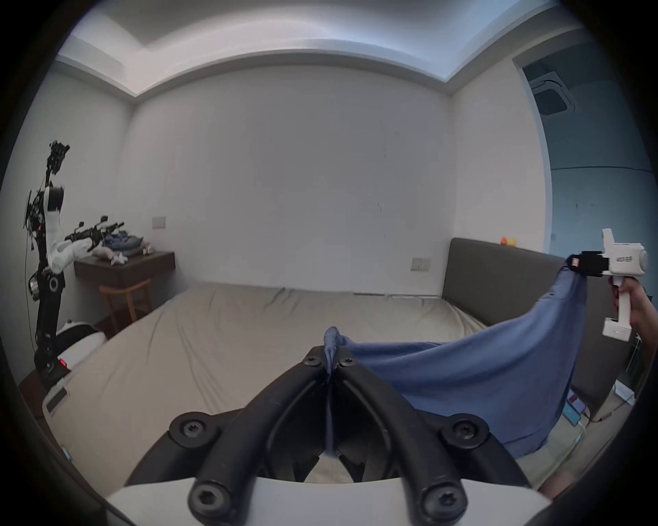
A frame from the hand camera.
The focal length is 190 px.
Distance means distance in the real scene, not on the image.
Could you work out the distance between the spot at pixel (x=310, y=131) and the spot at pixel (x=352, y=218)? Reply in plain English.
The vector from the spot at pixel (x=310, y=131) to the spot at pixel (x=352, y=218) has a length of 2.3 ft.
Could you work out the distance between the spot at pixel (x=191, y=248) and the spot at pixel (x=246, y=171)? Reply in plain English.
The vector from the spot at pixel (x=191, y=248) to the spot at pixel (x=246, y=171) has a length of 2.5 ft.
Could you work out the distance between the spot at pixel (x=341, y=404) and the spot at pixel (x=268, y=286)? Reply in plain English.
The vector from the spot at pixel (x=341, y=404) to the spot at pixel (x=268, y=286) has a length of 4.6 ft.
